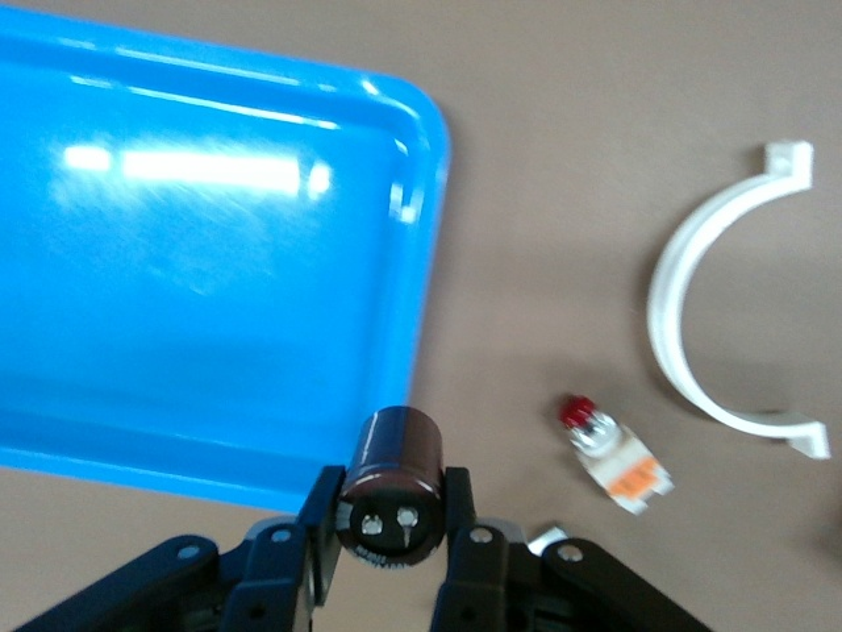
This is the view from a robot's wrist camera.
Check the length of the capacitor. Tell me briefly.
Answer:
Maybe 2.0 inches.
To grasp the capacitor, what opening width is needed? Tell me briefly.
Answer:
1.1 inches
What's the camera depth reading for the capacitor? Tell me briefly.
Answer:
Close to 5.2 inches.
